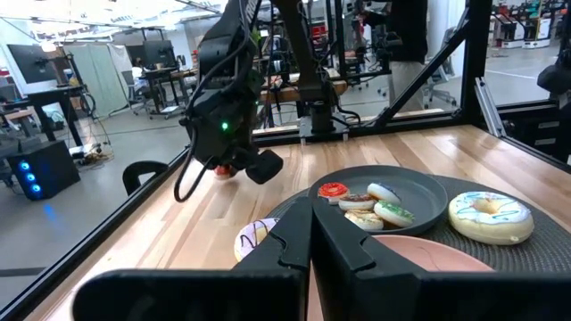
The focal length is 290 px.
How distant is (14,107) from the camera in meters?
3.201

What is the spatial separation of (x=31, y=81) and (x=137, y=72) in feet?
4.581

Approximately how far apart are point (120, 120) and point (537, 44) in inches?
265.03

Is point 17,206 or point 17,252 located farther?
point 17,206

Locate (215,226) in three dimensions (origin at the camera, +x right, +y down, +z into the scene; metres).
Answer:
(-0.111, 0.098, 0.443)

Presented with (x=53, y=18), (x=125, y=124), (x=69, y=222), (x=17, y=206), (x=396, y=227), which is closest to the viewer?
(x=396, y=227)

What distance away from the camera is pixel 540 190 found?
0.413m

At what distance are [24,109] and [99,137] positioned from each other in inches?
33.31

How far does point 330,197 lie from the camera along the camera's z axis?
43.6cm

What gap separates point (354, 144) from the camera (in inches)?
26.88

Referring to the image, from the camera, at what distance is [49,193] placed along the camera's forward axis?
9.684 ft

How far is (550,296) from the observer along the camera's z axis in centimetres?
3.6

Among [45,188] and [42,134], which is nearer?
[45,188]

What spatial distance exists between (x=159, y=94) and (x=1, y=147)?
2292 millimetres

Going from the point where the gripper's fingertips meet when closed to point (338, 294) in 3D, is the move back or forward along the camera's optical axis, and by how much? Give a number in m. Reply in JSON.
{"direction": "back", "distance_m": 0.041}

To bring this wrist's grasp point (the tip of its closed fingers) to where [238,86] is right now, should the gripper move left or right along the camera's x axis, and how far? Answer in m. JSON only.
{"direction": "left", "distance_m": 0.079}

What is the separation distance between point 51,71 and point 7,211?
1957mm

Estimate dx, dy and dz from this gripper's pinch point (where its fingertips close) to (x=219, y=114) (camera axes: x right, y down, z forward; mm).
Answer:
(-102, -84, 278)

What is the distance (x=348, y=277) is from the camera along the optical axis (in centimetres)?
6.2

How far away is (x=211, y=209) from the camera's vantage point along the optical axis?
496mm

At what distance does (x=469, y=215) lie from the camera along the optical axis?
0.335 m

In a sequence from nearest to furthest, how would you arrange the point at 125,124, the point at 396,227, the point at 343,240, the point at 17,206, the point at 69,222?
the point at 343,240 < the point at 396,227 < the point at 69,222 < the point at 17,206 < the point at 125,124

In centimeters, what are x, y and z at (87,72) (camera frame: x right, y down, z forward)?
(-299.6, -135.9, 428.3)

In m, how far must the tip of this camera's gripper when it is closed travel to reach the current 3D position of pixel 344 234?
0.036

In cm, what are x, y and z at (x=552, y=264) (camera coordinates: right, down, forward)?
(26.7, 10.2, 28.8)

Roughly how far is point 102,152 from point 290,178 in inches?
150.68

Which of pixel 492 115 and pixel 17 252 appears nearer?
pixel 492 115
